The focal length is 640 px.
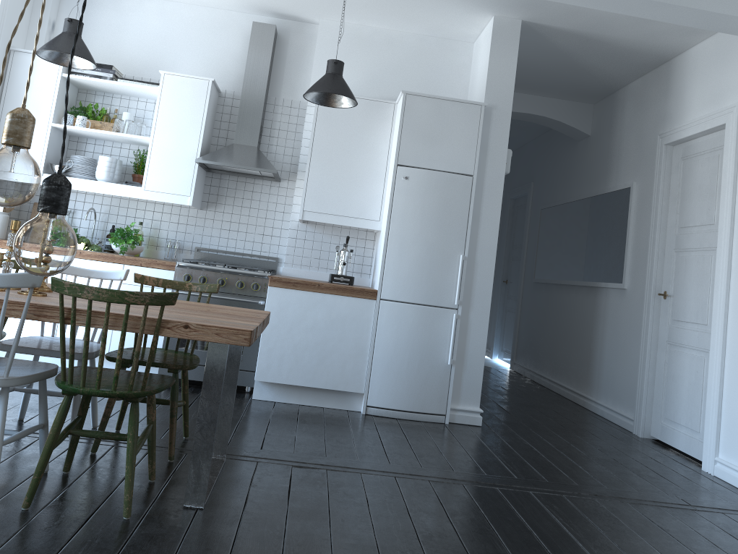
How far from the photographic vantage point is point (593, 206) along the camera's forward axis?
6.42 meters

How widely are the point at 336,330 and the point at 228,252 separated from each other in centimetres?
134

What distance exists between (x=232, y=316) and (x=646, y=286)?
3692 mm

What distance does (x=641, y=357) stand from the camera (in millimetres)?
5242

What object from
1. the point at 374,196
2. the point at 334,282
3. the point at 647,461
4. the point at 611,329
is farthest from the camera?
the point at 611,329

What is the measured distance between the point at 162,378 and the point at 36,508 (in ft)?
2.03

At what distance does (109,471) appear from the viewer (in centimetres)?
287

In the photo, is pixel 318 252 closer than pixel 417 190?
No

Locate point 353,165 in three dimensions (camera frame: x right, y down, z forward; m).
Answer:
(-0.12, -0.88, 4.94)

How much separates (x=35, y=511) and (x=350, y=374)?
251 cm

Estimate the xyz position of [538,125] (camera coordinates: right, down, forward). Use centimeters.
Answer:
(214, -190, 784)

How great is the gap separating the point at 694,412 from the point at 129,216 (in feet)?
15.1

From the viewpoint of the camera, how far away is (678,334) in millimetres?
4895

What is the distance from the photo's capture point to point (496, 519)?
9.63 feet

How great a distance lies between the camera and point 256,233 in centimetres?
541

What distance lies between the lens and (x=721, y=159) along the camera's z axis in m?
4.53

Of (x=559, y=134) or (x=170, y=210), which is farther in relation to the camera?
(x=559, y=134)

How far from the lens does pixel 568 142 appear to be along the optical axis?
7.32 m

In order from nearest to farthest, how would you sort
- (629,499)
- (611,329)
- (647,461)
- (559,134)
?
(629,499)
(647,461)
(611,329)
(559,134)

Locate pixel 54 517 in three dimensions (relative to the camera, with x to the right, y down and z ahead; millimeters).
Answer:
(-1106, 838, 2356)

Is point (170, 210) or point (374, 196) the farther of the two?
point (170, 210)

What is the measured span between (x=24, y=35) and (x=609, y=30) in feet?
15.5

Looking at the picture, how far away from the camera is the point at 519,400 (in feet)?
20.2
